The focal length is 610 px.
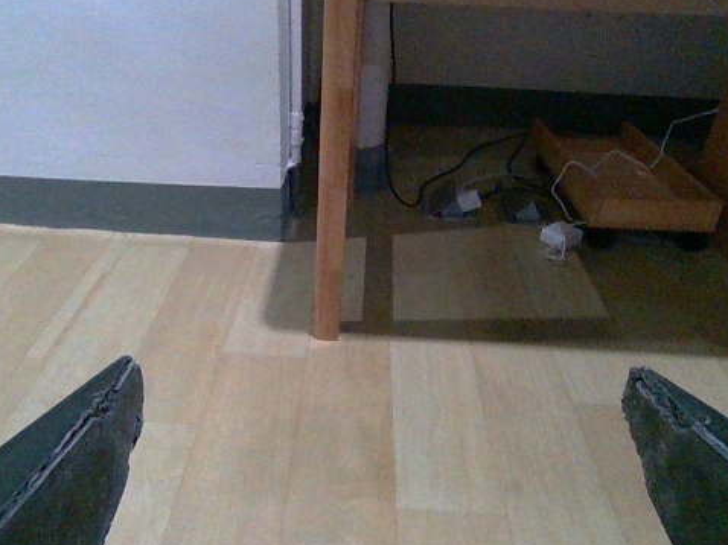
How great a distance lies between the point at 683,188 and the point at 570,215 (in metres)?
0.217

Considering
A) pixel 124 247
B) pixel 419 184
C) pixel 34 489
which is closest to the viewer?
pixel 34 489

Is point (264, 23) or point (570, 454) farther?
point (264, 23)

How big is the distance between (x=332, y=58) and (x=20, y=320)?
2.064 ft

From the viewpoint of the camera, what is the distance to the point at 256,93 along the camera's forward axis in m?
1.007

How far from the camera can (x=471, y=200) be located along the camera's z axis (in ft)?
4.250

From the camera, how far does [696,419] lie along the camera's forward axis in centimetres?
8.8

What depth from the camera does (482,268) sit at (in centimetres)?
110.8

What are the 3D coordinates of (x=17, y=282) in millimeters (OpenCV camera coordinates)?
(-590, 17, 998)

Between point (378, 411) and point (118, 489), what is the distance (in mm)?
727

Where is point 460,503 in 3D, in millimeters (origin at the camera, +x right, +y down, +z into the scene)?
(107, 257, 689)

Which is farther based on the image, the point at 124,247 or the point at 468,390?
the point at 124,247

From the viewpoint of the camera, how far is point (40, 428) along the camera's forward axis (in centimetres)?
7.8

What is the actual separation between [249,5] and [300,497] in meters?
0.723

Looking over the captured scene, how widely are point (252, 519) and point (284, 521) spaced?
3.5cm

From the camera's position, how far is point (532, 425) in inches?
31.38

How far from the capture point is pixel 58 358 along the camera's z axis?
0.845 meters

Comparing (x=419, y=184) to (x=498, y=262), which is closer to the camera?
(x=498, y=262)

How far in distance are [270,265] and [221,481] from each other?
458 mm

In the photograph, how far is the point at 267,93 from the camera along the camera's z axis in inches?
39.68

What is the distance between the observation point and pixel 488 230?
1.222 meters

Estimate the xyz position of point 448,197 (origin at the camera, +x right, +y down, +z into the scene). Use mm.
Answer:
(180, -162, 1315)

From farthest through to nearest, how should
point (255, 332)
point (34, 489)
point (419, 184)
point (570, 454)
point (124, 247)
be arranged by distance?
point (419, 184) → point (124, 247) → point (255, 332) → point (570, 454) → point (34, 489)
